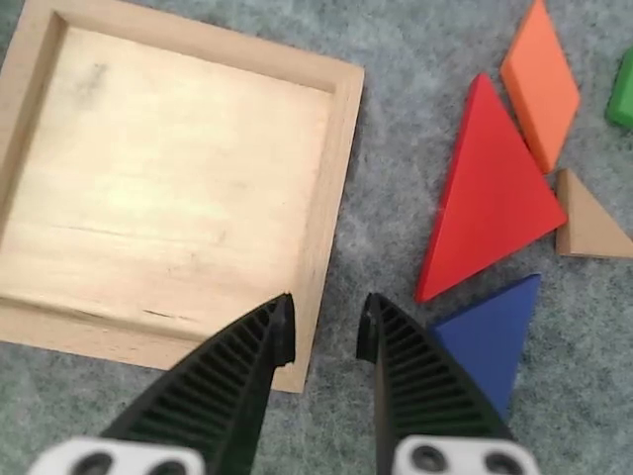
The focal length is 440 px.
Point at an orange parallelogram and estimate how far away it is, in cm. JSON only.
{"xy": [541, 85], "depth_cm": 18.6}
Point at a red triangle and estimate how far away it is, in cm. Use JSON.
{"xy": [490, 197], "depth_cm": 17.3}
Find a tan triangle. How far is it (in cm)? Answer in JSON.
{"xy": [586, 229], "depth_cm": 17.7}
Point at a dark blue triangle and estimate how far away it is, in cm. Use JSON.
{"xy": [490, 332], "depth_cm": 16.5}
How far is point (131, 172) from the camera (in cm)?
16.1
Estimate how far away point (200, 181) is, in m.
0.165
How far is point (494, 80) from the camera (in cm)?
19.1
